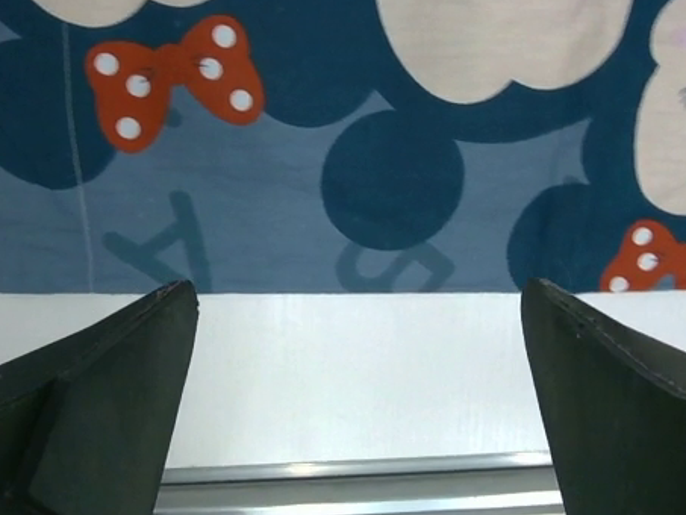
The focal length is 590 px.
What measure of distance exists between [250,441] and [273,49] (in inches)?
8.61

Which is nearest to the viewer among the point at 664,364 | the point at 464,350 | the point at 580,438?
the point at 664,364

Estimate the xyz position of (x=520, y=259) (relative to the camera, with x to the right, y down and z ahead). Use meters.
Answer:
(0.095, 0.001, 0.317)

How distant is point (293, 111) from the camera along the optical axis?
280mm

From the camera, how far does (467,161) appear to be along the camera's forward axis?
0.969ft

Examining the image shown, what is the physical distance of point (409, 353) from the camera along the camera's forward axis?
0.335m

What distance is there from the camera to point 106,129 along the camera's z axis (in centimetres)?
27.7

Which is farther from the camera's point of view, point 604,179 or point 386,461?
point 386,461

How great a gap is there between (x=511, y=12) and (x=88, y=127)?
206 mm

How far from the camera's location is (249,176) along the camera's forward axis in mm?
290

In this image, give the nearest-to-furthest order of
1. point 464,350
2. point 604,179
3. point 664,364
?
point 664,364
point 604,179
point 464,350

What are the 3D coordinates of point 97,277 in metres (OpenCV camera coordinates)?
(-0.125, 0.010, 0.304)

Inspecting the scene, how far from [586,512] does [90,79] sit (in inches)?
10.26

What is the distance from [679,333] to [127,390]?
1.092ft

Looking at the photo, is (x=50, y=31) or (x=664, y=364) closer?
(x=664, y=364)

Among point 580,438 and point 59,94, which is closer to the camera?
point 580,438

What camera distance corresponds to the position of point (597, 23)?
27.2 centimetres

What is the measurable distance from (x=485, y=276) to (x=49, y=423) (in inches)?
10.42

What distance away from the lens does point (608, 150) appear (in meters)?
0.298

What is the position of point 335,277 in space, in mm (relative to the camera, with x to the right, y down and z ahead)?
(-4, 10, 313)

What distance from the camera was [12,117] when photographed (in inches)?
10.73

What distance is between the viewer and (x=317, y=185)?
294 millimetres

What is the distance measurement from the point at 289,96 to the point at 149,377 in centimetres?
18.9
